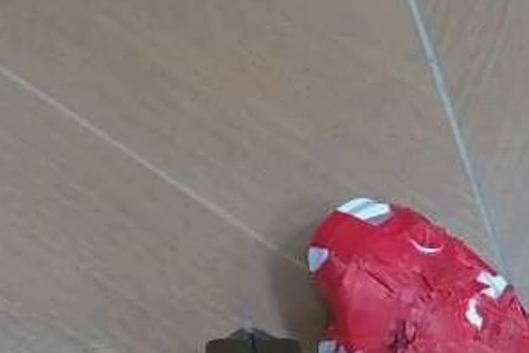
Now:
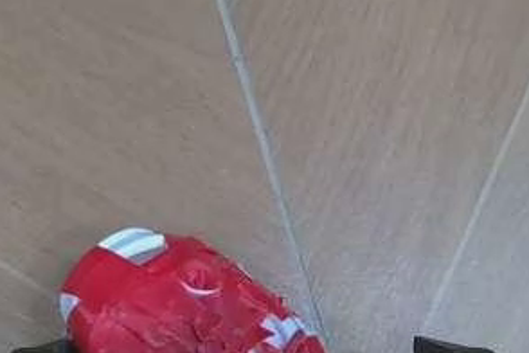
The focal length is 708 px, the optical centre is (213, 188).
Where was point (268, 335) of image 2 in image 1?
[484, 288]
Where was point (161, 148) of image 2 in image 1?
[370, 135]
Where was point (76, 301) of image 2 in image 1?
[327, 253]
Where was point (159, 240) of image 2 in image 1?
[385, 208]
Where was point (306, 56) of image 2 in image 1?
[491, 59]
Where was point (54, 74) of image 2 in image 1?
[280, 71]
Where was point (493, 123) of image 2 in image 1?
out of view
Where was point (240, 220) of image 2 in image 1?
[439, 198]
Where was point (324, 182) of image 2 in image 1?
[511, 168]
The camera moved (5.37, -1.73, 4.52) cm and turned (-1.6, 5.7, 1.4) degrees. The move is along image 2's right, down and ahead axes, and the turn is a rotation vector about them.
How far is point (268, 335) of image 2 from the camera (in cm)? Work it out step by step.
In image 1: (484, 288)
Lens distortion: small
With the camera's turn undone = (484, 288) rotated by (1.6, -5.7, -1.4) degrees = (407, 259)
Disparity in x = 407 - 268 = 139 px
Pixels from centre = 407 - 213 = 194 px
Depth = (focal length · move right - pixels from centre · move ahead) / disparity = (708 · 5.37 - 194 · 4.52) / 139 = (3801.96 - 876.88) / 139 = 2925.08 / 139 = 21.0 cm
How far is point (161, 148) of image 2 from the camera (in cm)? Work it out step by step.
In image 1: (370, 135)
Lens distortion: small
With the camera's turn undone = (370, 135) rotated by (1.6, -5.7, -1.4) degrees = (296, 113)
Disparity in x = 296 - 161 = 135 px
Pixels from centre = 296 - 213 = 83 px
Depth = (focal length · move right - pixels from centre · move ahead) / disparity = (708 · 5.37 - 83 · 4.52) / 135 = (3801.96 - 375.16) / 135 = 3426.8 / 135 = 25.4 cm
